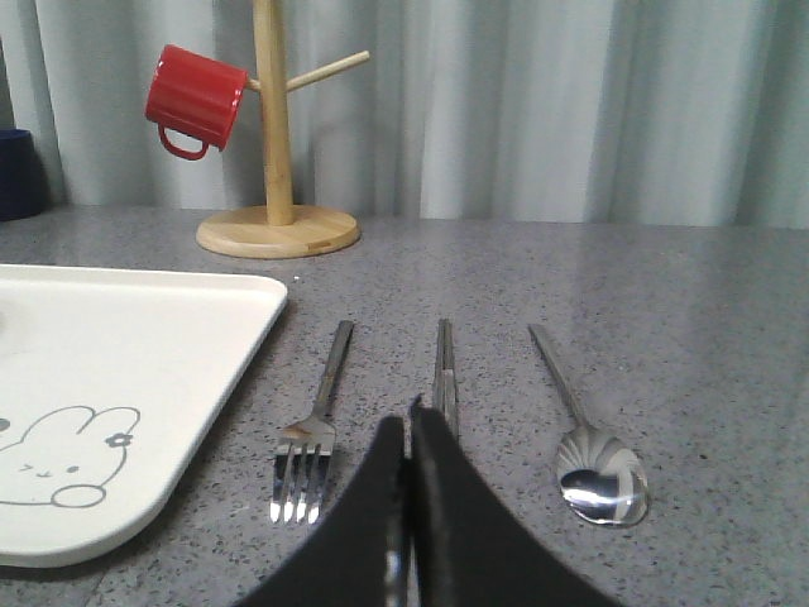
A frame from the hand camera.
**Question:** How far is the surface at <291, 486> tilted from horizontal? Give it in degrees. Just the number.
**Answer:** 35

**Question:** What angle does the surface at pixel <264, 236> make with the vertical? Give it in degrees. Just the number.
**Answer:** 89

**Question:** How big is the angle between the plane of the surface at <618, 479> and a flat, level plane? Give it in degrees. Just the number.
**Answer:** 9

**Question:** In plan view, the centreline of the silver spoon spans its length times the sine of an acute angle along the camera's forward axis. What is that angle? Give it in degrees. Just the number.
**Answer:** 90

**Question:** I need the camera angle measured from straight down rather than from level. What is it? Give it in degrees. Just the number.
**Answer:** 67

